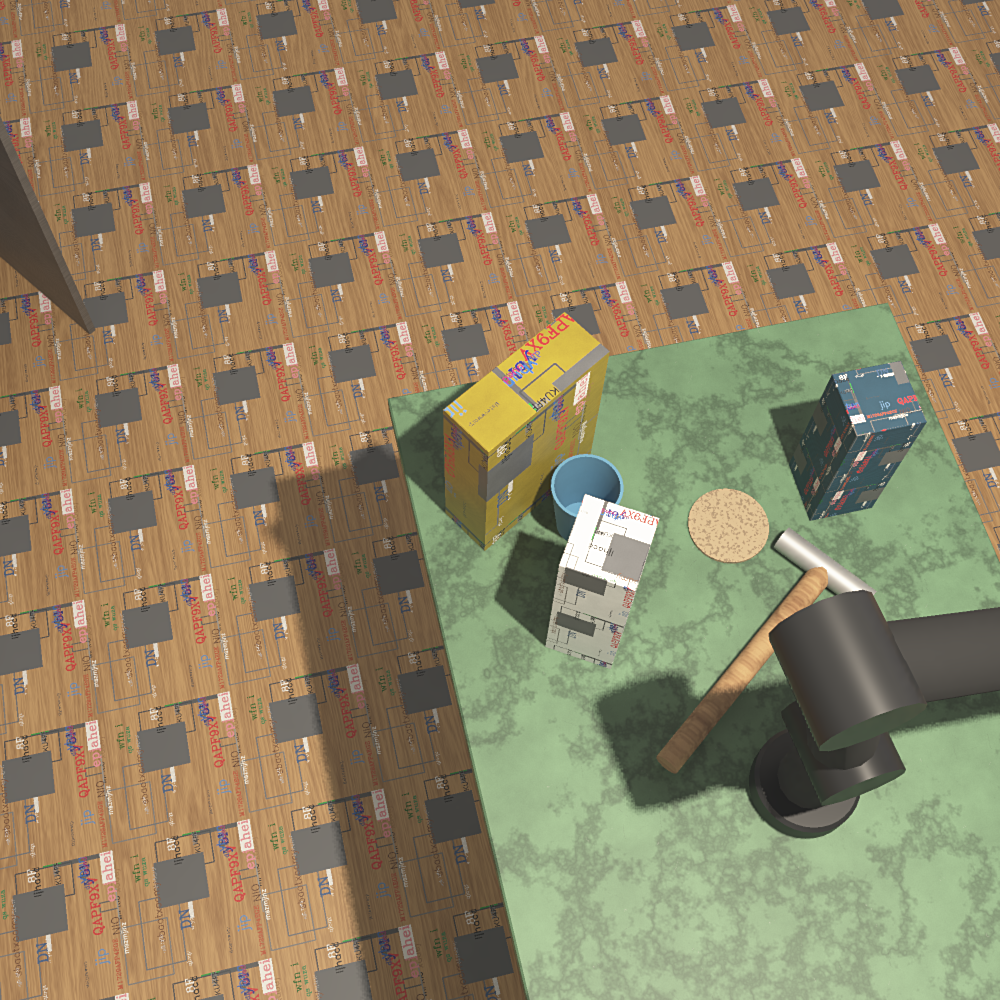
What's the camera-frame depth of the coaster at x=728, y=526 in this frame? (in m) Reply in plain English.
The depth of the coaster at x=728, y=526 is 1.42 metres.

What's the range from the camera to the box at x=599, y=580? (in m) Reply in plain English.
Along the camera's viewing axis, the box at x=599, y=580 is 1.17 metres out.

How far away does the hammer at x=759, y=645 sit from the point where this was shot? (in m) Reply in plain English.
Measured from the camera, the hammer at x=759, y=645 is 1.34 metres away.

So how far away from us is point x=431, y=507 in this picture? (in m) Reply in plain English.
The z-distance from the camera to point x=431, y=507 is 1.43 metres.

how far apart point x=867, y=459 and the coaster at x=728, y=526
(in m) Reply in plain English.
The distance separating point x=867, y=459 and the coaster at x=728, y=526 is roughly 0.17 metres.

